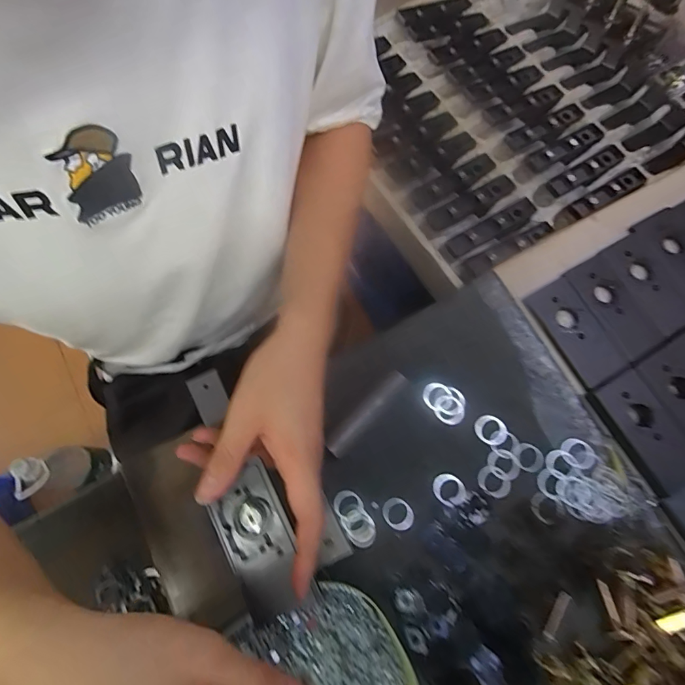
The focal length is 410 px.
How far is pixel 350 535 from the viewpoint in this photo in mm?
353

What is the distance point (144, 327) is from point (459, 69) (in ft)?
2.071

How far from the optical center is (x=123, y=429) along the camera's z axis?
0.492 m

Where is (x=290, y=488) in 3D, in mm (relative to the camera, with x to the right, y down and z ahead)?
(-35, 99, 280)

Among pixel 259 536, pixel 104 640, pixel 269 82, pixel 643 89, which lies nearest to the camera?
pixel 104 640

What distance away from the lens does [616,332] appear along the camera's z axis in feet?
1.309

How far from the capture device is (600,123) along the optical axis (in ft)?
2.108

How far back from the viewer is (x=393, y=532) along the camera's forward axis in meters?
0.358

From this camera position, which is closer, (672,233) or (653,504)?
(653,504)

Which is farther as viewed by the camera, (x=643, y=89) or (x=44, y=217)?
(x=643, y=89)

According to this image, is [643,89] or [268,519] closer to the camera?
[268,519]

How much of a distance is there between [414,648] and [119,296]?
368 mm

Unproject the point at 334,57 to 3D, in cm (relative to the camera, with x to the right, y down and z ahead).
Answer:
(-0.6, -20.9, 30.1)

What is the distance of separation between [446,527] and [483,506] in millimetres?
38

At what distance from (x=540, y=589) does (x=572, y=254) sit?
1.046ft

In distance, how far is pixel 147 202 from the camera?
260 mm

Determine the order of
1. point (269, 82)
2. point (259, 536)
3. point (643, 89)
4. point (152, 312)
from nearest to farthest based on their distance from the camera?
point (269, 82) < point (259, 536) < point (152, 312) < point (643, 89)

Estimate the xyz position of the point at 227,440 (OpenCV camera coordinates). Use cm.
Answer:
(-8.2, 6.9, 29.1)

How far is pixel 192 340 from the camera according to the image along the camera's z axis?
17.33 inches

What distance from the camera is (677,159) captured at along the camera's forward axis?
0.659 metres

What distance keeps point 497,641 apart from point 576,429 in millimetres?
194

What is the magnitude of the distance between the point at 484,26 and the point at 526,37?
0.073 meters

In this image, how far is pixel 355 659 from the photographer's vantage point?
332 millimetres
